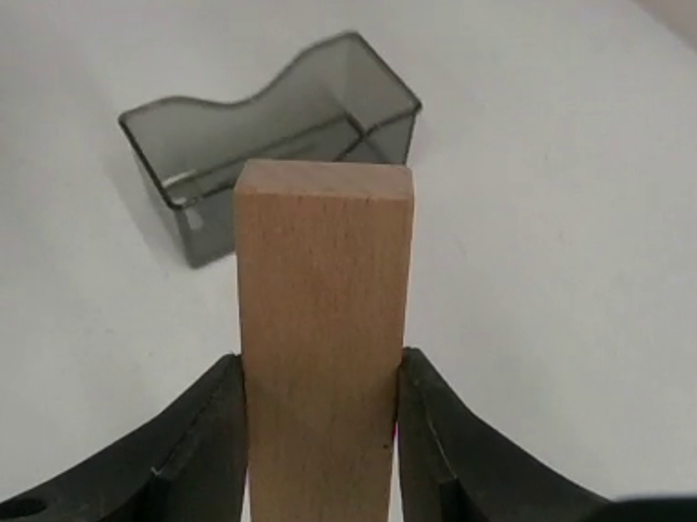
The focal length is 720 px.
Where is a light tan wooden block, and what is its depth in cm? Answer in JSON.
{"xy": [323, 229], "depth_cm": 12.6}
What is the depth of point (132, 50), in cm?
53.3
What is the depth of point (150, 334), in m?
0.403
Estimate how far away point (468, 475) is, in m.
0.083
